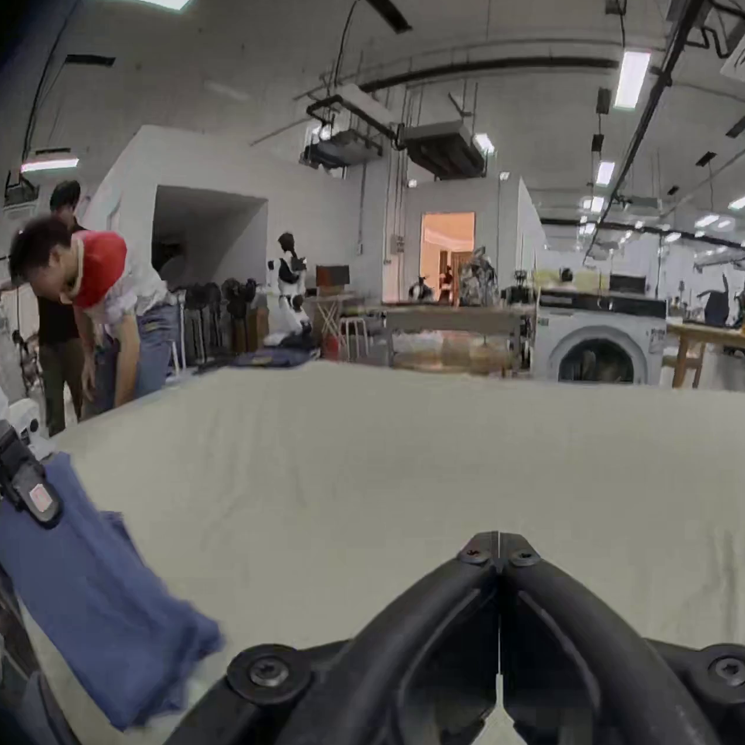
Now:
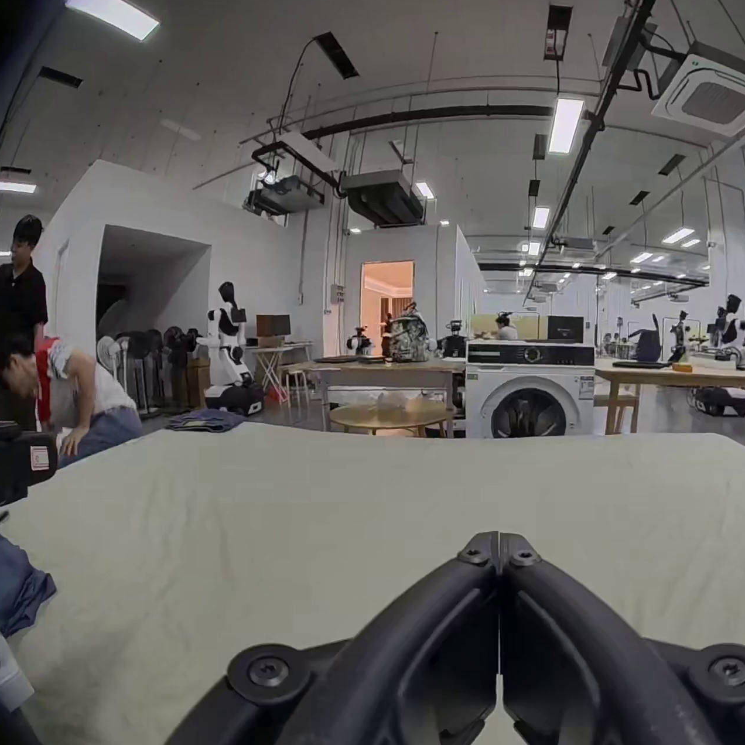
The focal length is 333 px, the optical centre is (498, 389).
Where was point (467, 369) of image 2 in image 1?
[538, 314]
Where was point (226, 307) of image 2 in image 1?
[286, 257]
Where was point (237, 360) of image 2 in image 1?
[297, 308]
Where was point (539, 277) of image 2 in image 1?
[601, 235]
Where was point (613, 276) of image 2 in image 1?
[677, 238]
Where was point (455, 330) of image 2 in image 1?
[520, 280]
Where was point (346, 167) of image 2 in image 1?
[404, 119]
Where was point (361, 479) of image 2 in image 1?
[437, 410]
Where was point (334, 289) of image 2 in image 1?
[393, 239]
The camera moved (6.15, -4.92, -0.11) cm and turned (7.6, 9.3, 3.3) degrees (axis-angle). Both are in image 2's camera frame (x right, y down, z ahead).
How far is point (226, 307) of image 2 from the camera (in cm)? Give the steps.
In image 1: (286, 257)
Lens distortion: too large to triangulate
Depth ≈ 289.9 cm
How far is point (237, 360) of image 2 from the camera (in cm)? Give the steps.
In image 1: (297, 308)
Lens distortion: too large to triangulate
Depth ≈ 310.3 cm
